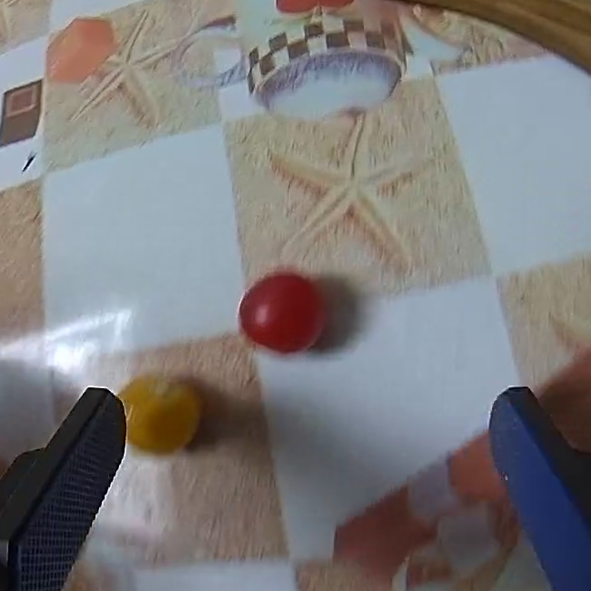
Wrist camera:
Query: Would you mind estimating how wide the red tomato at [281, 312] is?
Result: 2.0 cm
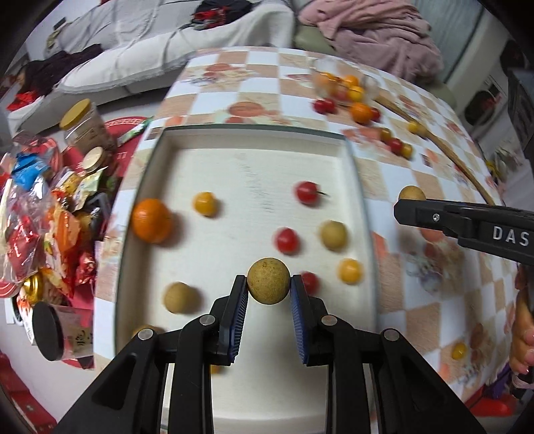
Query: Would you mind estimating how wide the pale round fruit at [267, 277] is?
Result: 2.3 cm
